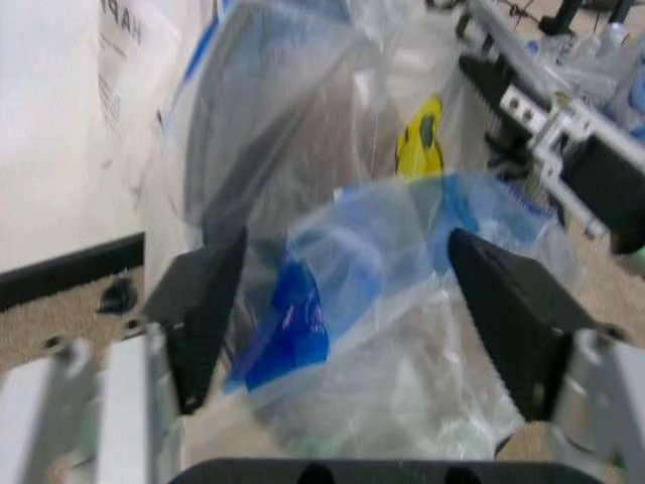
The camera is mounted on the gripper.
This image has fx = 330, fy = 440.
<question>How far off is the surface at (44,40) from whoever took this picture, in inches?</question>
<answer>about 13.0 in</answer>
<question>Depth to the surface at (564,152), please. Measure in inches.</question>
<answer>about 7.6 in</answer>
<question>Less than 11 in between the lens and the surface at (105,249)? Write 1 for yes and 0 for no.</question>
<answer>0</answer>
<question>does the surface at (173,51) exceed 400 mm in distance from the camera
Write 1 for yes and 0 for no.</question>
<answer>0</answer>
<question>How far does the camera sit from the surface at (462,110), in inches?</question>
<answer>about 9.1 in</answer>
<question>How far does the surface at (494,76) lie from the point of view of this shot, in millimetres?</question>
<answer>about 215 mm</answer>
